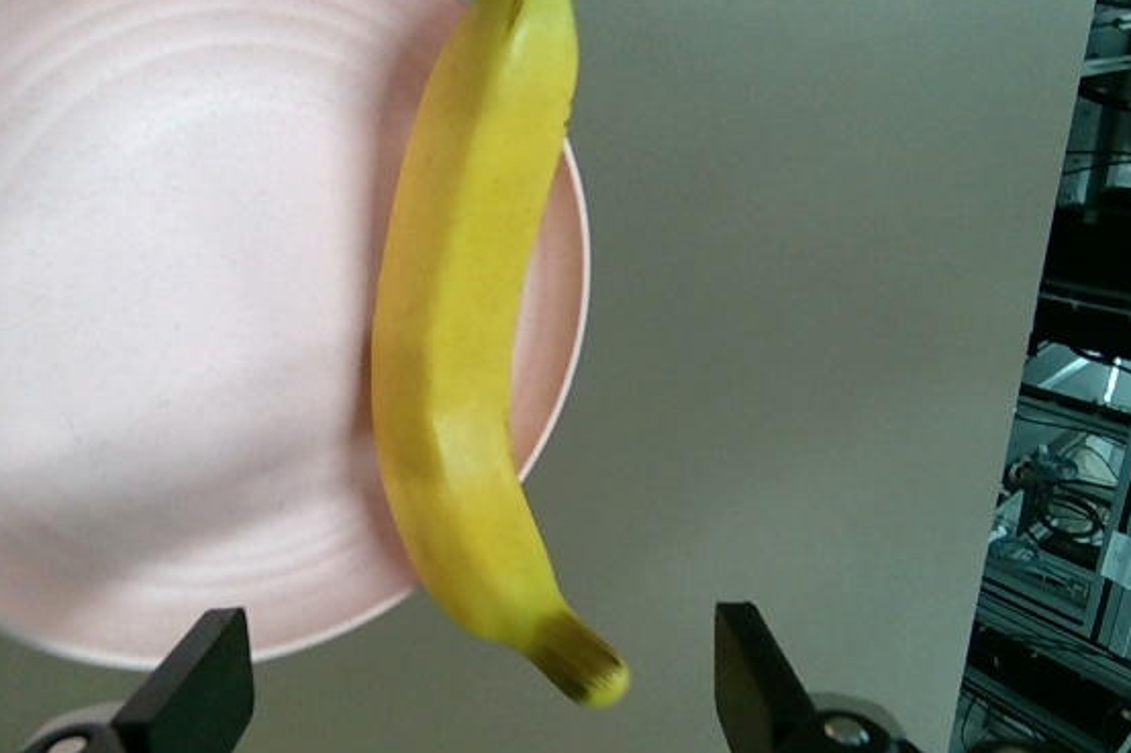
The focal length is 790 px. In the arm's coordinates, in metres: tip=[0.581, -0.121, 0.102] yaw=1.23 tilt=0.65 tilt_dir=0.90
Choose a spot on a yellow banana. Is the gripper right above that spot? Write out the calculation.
Yellow banana: pixel (470, 331)
Spot straight below the gripper: (316, 460)
Error right in the image: about 0.034 m
Error up in the image: about 0.042 m
Image right, in the arm's axes = (cos(yaw), sin(yaw)) = (cos(1.23), sin(1.23)) = (0.334, 0.942)
Image up, in the arm's axes = (-sin(yaw), cos(yaw)) = (-0.942, 0.334)
Move = error right * image right + error up * image up = 0.034 * (0.334, 0.942) + 0.042 * (-0.942, 0.334) = (-0.028, 0.046) m
Goal = tip + move = (0.581, -0.121) + (-0.028, 0.046) = (0.553, -0.075) m
Length of the move = sqrt((-0.028)^2 + 0.046^2) = 0.054 m
Lined up (within 0.02 m)? 0.054 >= 0.02, so no
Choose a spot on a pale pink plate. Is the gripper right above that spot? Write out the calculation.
Pale pink plate: pixel (125, 313)
Spot straight below the gripper: (316, 460)
Error right in the image: about -0.043 m
Error up in the image: about 0.054 m
Image right, in the arm's axes = (cos(yaw), sin(yaw)) = (cos(1.23), sin(1.23)) = (0.334, 0.942)
Image up, in the arm's axes = (-sin(yaw), cos(yaw)) = (-0.942, 0.334)
Move = error right * image right + error up * image up = -0.043 * (0.334, 0.942) + 0.054 * (-0.942, 0.334) = (-0.065, -0.022) m
Goal = tip + move = (0.581, -0.121) + (-0.065, -0.022) = (0.516, -0.143) m
Length of the move = sqrt((-0.065)^2 + (-0.022)^2) = 0.069 m
Lined up (within 0.02 m)? 0.069 >= 0.02, so no
